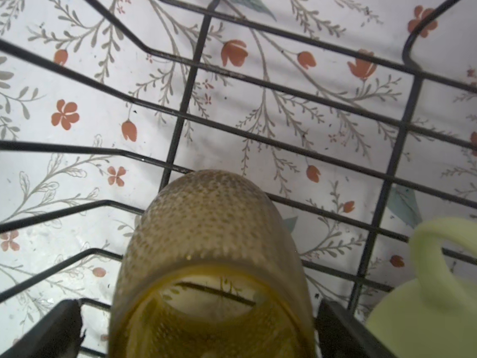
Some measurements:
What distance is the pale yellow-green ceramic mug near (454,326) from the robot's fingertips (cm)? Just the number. 10.7
